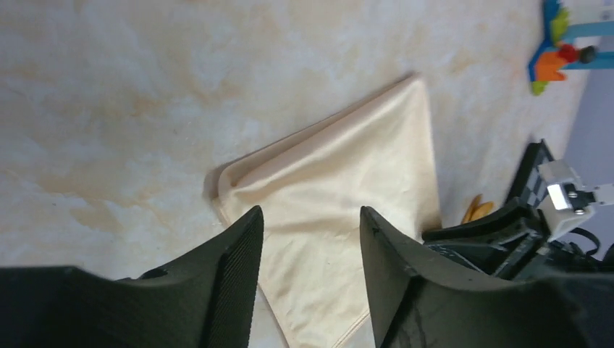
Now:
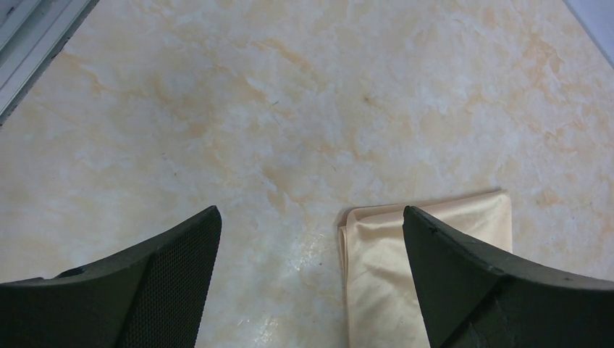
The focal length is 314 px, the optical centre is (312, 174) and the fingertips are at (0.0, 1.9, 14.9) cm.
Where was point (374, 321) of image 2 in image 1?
[296, 280]
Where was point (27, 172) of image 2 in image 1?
out of view
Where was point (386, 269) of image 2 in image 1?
[294, 221]
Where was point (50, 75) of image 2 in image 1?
out of view
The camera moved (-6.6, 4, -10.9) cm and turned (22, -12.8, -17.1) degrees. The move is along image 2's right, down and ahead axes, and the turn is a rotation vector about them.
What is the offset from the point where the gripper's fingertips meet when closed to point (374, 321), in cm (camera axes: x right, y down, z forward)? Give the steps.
In image 1: (296, 280)
Lens distortion: small
Corrected for the turn = (296, 280) rotated by (-22, 12.8, 17.1) degrees = (312, 441)
Parallax in y = 441 - 321 = 120 px
Pixels from centre = 441 - 174 = 267 px
Depth = (focal length * move down - pixels from centre * move ahead) / parallax = (314 * 4 - 267 * (-10.9)) / 120 = (1256 - (-2910.3)) / 120 = 4166.3 / 120 = 34.7 cm
Right of the camera: about 7.0 cm
Down from the camera: about 16.5 cm
From the fingertips = (right, down, depth) - fingertips = (7.0, 16.5, 34.7) - (0.0, 1.9, 14.9) = (7.0, 14.6, 19.8) cm
Between the fingers? no
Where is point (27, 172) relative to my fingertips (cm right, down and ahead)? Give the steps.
In image 1: out of view, so can't triangulate
Depth by eye: about 23.3 cm
Right of the camera: about -21.4 cm
Down from the camera: about -0.1 cm
From the fingertips = (right, down, depth) - fingertips = (-21.4, -0.1, 23.3) - (0.0, 1.9, 14.9) = (-21.4, -2.0, 8.4) cm
Between the fingers? no
